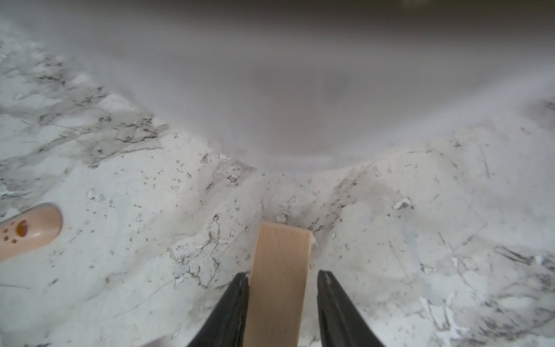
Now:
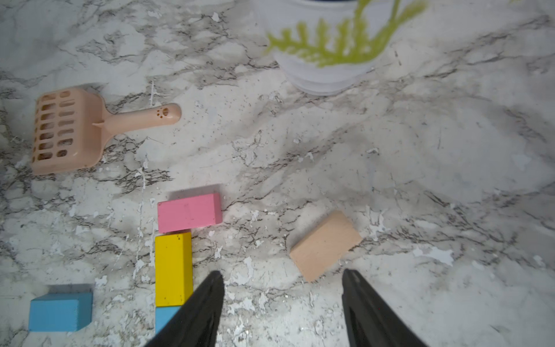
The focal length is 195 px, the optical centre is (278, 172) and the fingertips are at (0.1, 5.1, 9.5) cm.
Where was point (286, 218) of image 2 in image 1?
out of view
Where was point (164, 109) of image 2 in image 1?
[20, 223]
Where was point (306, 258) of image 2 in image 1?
out of view
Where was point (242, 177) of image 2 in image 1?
[201, 312]
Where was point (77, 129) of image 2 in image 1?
out of view
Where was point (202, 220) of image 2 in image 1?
out of view
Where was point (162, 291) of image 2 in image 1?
out of view
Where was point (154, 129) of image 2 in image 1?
[9, 265]
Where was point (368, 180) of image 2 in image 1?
[410, 253]
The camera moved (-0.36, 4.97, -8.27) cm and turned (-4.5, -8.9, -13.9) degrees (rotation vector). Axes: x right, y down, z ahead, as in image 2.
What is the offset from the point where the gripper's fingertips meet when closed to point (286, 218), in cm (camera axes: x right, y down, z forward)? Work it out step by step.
Match in image 1: out of view, so can't triangulate
Depth ≈ 19.4 cm
Right of the camera ≈ 0.7 cm
Down from the camera ≈ 4.2 cm
From the fingertips = (right, down, depth) - fingertips = (0.7, 4.2, 19.4) - (0.1, 5.1, 9.5) = (0.6, -0.9, 9.9) cm
Is that point where the fingertips would close? no
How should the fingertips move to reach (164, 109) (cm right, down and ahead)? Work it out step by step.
Match in image 1: (20, 223)
Lens distortion: small
With the camera's turn undone = (20, 223) rotated by (4.5, 8.9, 13.9) degrees = (88, 151)
Disparity in x = 88 - 164 = -76 px
Pixels from centre = 88 - 278 = -190 px
Depth = (focal length × move right - pixels from centre × move ahead) / disparity = (195 × (-0.36) - (-190) × (-8.27)) / (-76) = (-70.2 - 1571.3) / (-76) = -1641.5 / (-76) = 21.6 cm
Right of the camera ≈ -12.7 cm
Down from the camera ≈ -6.6 cm
From the fingertips = (right, down, depth) - fingertips = (-12.7, -6.6, 21.6) - (0.1, 5.1, 9.5) = (-12.8, -11.7, 12.1) cm
Is that point where the fingertips would close? no
